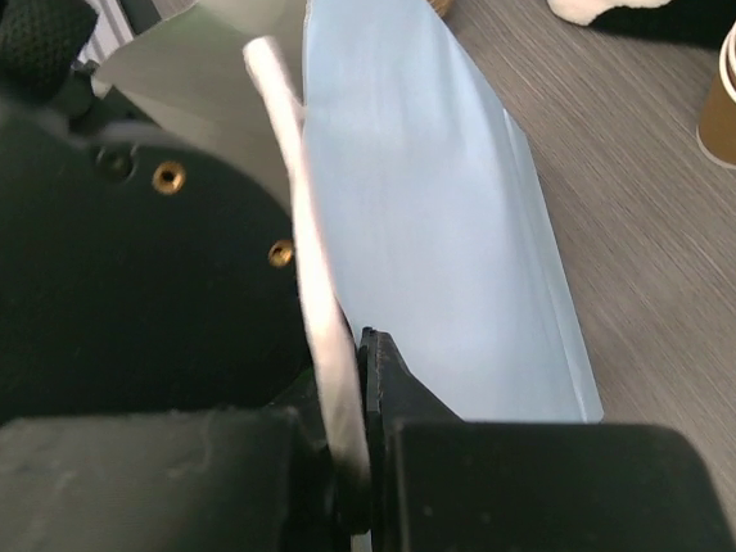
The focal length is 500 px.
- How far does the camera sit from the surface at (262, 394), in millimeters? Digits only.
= 100
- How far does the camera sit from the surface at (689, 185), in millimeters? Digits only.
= 374
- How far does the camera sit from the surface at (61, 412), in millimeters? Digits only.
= 81
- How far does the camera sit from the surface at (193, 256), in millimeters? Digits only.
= 95
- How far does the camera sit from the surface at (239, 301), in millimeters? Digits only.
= 98
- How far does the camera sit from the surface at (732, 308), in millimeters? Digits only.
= 349
